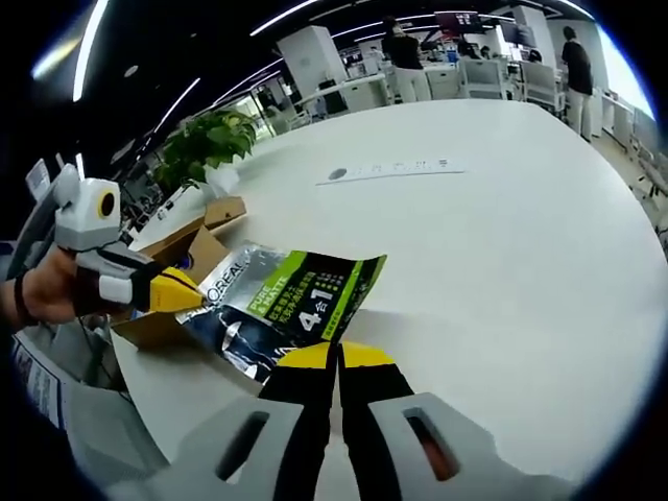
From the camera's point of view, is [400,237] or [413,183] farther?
[413,183]

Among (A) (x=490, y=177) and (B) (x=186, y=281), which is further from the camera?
(A) (x=490, y=177)

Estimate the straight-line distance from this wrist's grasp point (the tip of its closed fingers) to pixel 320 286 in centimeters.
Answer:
5.0

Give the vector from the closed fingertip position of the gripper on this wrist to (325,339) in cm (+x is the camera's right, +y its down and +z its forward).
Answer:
(-1.8, 0.5, 0.4)

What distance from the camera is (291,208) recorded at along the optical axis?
1.338 ft

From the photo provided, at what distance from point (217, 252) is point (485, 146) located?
0.528 metres

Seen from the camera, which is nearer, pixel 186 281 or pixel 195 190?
pixel 186 281

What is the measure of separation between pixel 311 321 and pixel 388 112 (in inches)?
31.21

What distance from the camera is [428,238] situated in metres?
0.244

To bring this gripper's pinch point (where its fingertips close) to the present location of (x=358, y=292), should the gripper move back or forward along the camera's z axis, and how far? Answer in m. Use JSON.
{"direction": "forward", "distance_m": 0.025}

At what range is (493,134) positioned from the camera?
14.16 inches

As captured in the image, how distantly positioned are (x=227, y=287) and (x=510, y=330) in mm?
254

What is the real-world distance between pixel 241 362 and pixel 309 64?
567.4 centimetres

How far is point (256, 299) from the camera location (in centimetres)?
16.4

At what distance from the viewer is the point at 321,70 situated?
3.865 meters

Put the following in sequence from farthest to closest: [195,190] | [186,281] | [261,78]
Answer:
1. [261,78]
2. [195,190]
3. [186,281]

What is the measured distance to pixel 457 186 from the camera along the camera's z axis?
0.287 meters

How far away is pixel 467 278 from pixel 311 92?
5627 mm

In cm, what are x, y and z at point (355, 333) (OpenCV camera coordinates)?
(1.9, 8.3, 19.8)

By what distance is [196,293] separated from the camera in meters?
0.155

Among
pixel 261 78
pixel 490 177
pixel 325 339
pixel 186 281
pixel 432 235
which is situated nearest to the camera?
pixel 325 339

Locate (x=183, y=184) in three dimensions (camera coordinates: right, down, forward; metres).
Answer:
(-0.494, -0.202, 0.573)

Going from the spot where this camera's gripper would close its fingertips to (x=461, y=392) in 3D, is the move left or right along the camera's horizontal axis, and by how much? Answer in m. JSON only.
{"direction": "right", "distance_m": 0.089}

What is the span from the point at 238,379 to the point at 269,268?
14.0cm

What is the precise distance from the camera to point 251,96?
4653mm

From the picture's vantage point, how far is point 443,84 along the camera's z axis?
1791 mm

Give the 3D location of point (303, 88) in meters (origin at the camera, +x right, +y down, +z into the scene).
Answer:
(-0.772, -3.837, 4.302)
